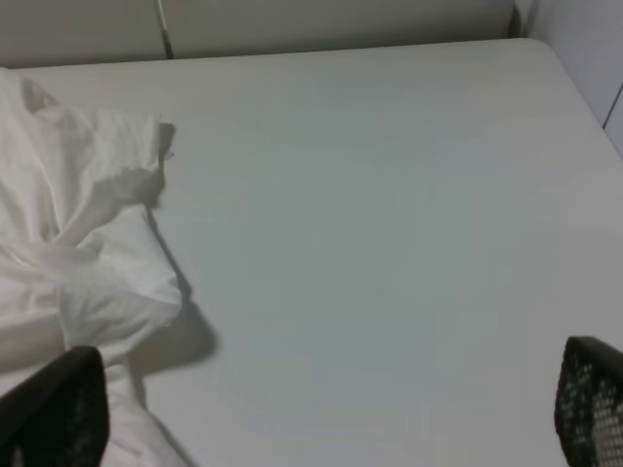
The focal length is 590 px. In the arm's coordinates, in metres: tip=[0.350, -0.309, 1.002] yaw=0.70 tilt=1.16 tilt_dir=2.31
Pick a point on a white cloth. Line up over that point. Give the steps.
White cloth: pixel (93, 235)
Where the gripper would land: below the image
Gap right in the image ≈ -0.191 m
Gap up in the image ≈ 0.280 m
Image right, in the arm's axes = (cos(yaw), sin(yaw)) = (cos(0.70), sin(0.70)) = (0.765, 0.644)
Image up, in the arm's axes = (-sin(yaw), cos(yaw)) = (-0.644, 0.765)
Move = gap right × image right + gap up × image up = -0.191 × (0.765, 0.644) + 0.280 × (-0.644, 0.765) = (-0.326, 0.091) m
Target = tip + move = (0.350, -0.309) + (-0.326, 0.091) = (0.024, -0.218) m
Distance to move = √((-0.326)² + 0.091²) = 0.338 m
Lined up before moving (within 0.02 m)? 0.338 ≥ 0.02, so no
